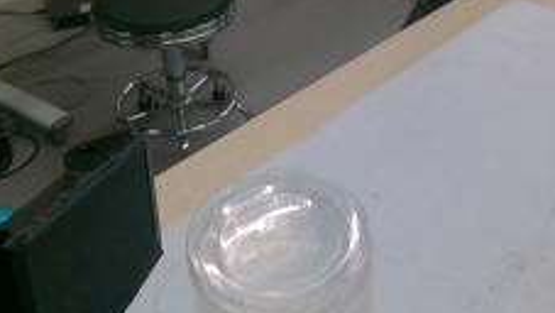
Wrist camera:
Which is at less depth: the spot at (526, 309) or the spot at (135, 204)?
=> spot at (135, 204)
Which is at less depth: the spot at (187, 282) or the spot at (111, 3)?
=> spot at (187, 282)
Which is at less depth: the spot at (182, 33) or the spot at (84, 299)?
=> spot at (84, 299)
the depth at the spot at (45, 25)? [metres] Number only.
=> 2.105
